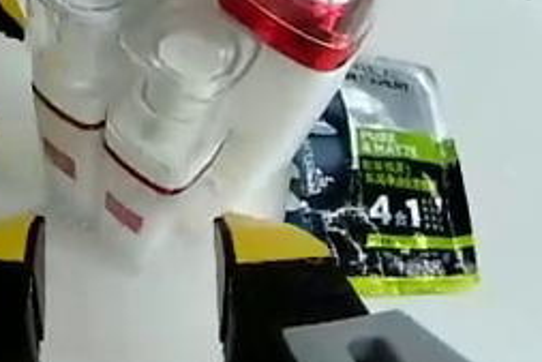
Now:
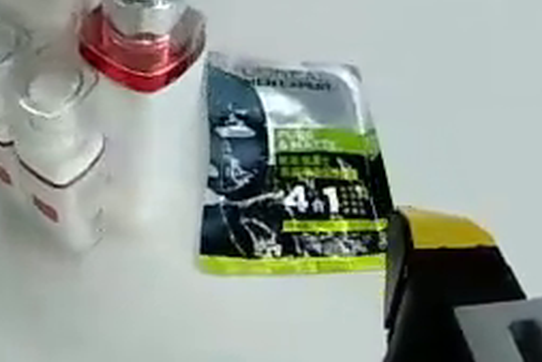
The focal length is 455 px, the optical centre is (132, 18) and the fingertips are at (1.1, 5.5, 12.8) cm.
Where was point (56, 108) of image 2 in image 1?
[202, 83]
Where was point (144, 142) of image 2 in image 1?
[275, 134]
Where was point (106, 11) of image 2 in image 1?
out of view
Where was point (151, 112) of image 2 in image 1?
[304, 97]
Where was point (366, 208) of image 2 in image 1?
[445, 224]
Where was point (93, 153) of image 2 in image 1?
[211, 148]
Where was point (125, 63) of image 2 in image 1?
[301, 26]
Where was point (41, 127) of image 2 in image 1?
[167, 109]
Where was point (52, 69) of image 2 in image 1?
[190, 27]
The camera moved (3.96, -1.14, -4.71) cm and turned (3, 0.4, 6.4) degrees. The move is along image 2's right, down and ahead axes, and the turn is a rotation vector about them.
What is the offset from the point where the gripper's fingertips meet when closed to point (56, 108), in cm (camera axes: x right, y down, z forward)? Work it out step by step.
In image 1: (202, 83)
Lens distortion: small
Without the rotation = (202, 83) rotated by (-3, -0.4, -6.4) degrees = (208, 99)
Shift in x = 208 - 56 = 152 px
Pixels from centre = 208 - 132 = 76 px
Depth = (focal length * move right - pixels from centre * move ahead) / shift = (455 * 3.96 - 76 * (-4.71)) / 152 = (1801.8 - (-357.96)) / 152 = 2159.76 / 152 = 14.2 cm
Right of the camera = (x - centre x) * depth / focal length = (56 - 132) * 14.2 / 455 = -2.4 cm
Down from the camera = (y - centre y) * depth / focal length = (108 - 18) * 14.2 / 455 = 2.8 cm
Offset = (right, down, depth) - fingertips = (-2.4, 2.8, 14.2) - (1.1, 5.5, 12.8) = (-3.5, -2.7, 1.4) cm
Is that point where the fingertips would close? no
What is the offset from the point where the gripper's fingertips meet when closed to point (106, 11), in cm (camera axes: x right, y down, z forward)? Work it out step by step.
In image 1: out of view, so can't triangulate
Depth by eye ~ 14.4 cm
Right of the camera = (x - centre x) * depth / focal length = (106 - 132) * 14.4 / 455 = -0.8 cm
Down from the camera = (y - centre y) * depth / focal length = (11 - 18) * 14.4 / 455 = -0.2 cm
Offset = (right, down, depth) - fingertips = (-0.8, -0.2, 14.4) - (1.1, 5.5, 12.8) = (-1.9, -5.7, 1.6) cm
Is that point where the fingertips would close? no
